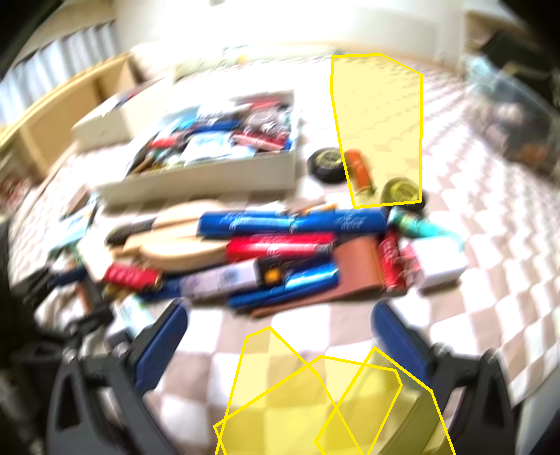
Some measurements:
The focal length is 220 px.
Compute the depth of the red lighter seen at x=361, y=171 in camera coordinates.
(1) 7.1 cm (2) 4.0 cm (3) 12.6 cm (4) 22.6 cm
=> 4
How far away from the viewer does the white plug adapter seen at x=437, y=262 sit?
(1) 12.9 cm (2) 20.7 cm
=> 1
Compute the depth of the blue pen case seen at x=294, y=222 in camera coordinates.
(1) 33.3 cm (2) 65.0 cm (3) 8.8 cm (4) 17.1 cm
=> 4
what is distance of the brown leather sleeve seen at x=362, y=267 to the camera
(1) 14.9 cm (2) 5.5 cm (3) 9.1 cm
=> 1
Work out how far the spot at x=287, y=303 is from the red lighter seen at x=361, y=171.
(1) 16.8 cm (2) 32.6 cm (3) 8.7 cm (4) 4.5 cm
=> 1
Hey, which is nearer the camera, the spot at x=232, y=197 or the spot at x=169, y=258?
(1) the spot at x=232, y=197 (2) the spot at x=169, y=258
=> 2
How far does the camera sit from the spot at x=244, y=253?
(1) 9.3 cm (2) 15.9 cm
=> 2
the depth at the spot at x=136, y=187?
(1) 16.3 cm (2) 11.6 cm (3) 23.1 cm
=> 3
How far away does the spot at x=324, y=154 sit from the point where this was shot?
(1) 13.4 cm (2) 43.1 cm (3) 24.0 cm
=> 3
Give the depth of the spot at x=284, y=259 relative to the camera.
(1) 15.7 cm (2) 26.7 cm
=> 1
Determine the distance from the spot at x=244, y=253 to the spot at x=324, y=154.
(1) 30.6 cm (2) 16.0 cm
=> 2
